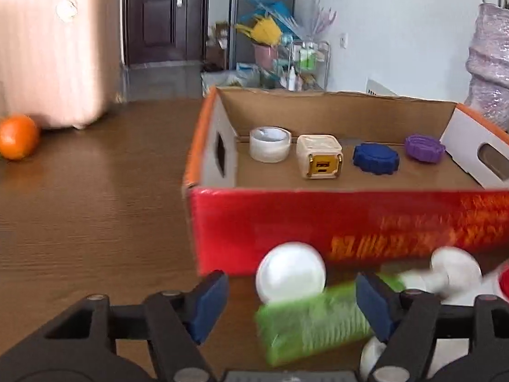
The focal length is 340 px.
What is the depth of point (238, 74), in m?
2.611
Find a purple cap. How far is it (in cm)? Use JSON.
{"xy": [424, 149], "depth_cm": 38.9}
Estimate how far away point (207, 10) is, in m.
3.944
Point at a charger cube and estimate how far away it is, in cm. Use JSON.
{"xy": [319, 156], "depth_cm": 33.3}
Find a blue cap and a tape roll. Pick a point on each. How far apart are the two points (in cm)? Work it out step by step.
Blue cap: pixel (375, 157), depth ~ 36.4 cm
Tape roll: pixel (270, 144), depth ~ 35.5 cm
Gap across the image ~ 11.4 cm
Depth gap = 36.4 - 35.5 = 0.9 cm
Total distance = sqrt(gap across the image**2 + depth gap**2) = sqrt(11.4**2 + 0.9**2) = 11.4 cm
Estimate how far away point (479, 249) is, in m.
0.252
